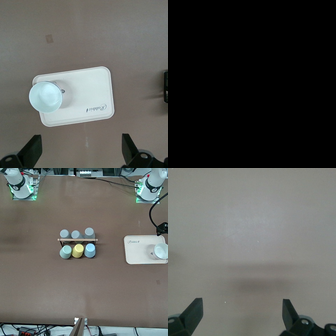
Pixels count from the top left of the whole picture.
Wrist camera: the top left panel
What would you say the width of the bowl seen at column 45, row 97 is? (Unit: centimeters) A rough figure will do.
roughly 12 centimeters
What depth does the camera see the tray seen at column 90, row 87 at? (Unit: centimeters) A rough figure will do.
roughly 55 centimeters
